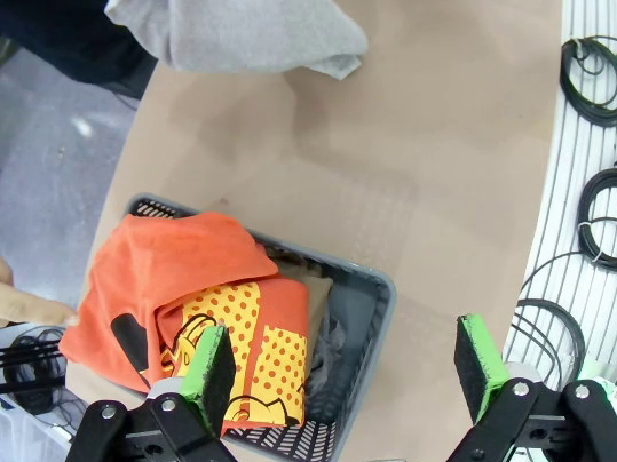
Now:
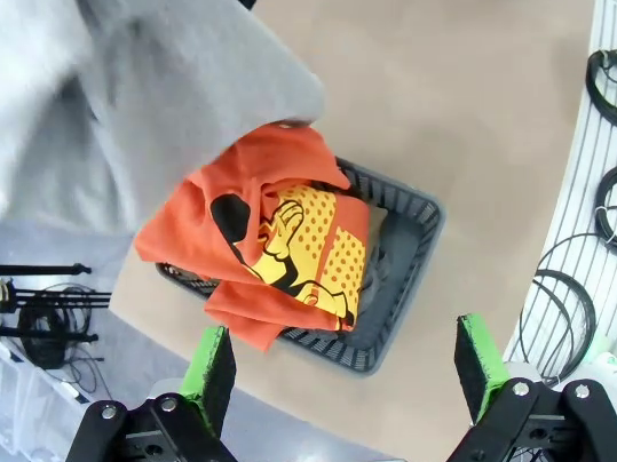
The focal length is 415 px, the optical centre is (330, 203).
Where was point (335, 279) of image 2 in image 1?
[269, 386]
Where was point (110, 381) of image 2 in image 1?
hidden
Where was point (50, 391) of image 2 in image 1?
[44, 437]
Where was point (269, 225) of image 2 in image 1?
[172, 354]
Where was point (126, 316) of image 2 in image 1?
[82, 394]
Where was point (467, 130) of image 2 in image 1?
[422, 164]
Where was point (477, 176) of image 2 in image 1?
[437, 218]
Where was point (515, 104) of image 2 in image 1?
[477, 124]
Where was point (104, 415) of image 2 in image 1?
on the gripper
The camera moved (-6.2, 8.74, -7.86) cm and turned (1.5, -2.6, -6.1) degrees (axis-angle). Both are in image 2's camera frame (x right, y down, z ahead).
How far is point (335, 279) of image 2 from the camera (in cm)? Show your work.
In image 1: (269, 386)
Lens distortion: too large to triangulate
Depth ≈ 41.9 cm
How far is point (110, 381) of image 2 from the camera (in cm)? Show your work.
In image 1: hidden, so can't triangulate
Depth ≈ 147.6 cm
